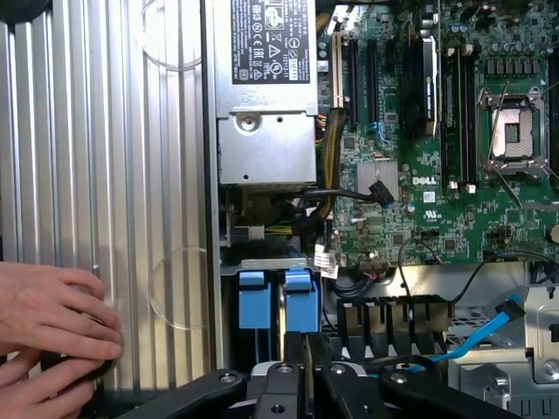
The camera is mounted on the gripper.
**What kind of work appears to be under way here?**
Servicing or assembling a computer

**Is the camera more than 0.36 m away from the spot near (302,302)? (Y/N)**
N.

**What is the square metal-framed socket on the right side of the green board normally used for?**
It holds a computer's processor and connects it to the board.

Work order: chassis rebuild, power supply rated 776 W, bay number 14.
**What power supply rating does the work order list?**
776 W

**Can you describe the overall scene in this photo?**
An opened computer chassis shows a green circuit board, a metal box with a printed label, and various cables. On the left is a ribbed silver metal surface with a person's hands near its lower part. Dark gripper parts reach in from the bottom edge.

